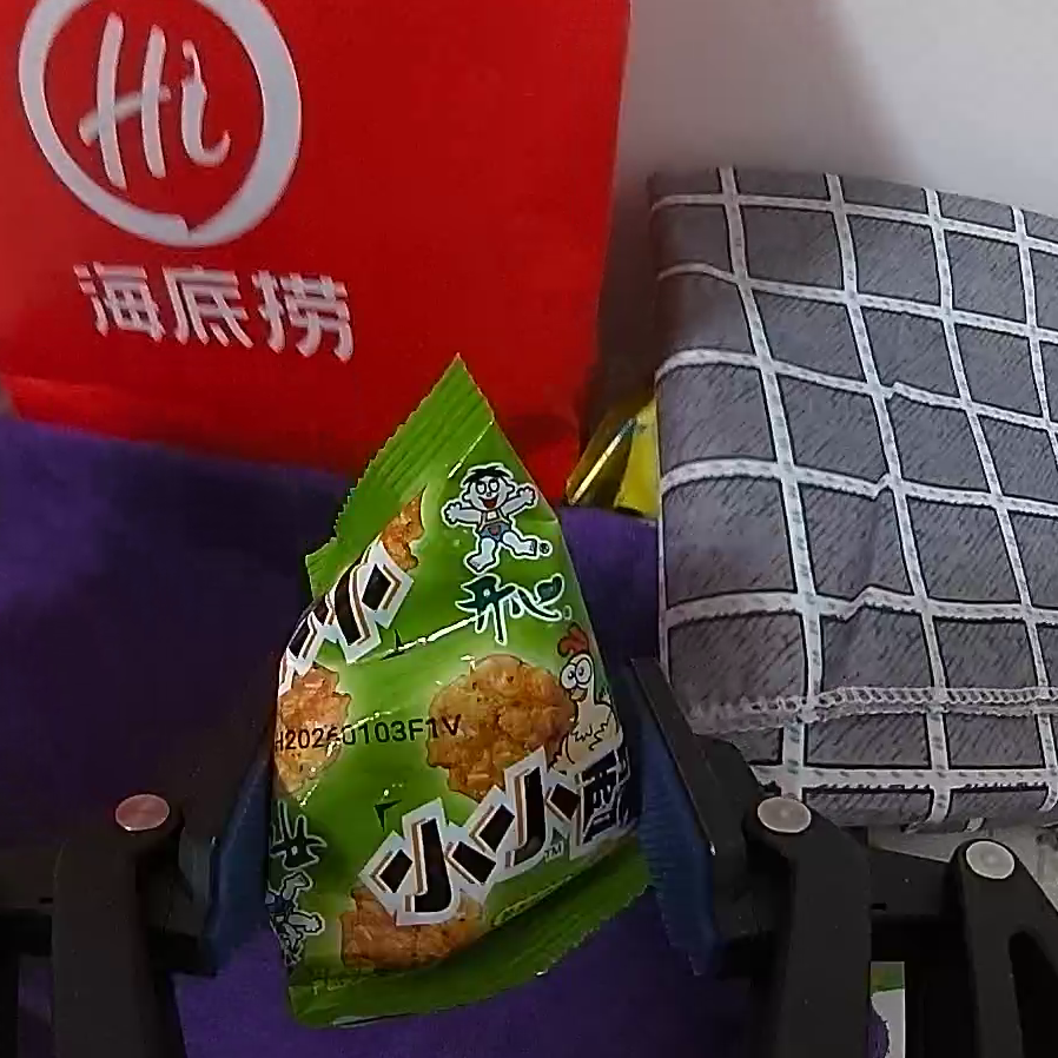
Vertical direction of the green snack bag located at <451, 764> from the grey checked cloth located at <982, 523> in the frame: down
To place the green snack bag located at <451, 764> at the grey checked cloth located at <982, 523>, the robot would have to move it horizontally to the right in the image.
toward the red bag located at <236, 2>, the camera-relative depth direction for the green snack bag located at <451, 764>: farther
Pushing the green snack bag located at <451, 764> to the grey checked cloth located at <982, 523> moves it, in depth from the camera, farther
In image terms, the vertical direction the grey checked cloth located at <982, 523> must move to reach the red bag located at <236, 2> is up.
Since the red bag located at <236, 2> won't move, the green snack bag located at <451, 764> must go to the left in the image to meet it.
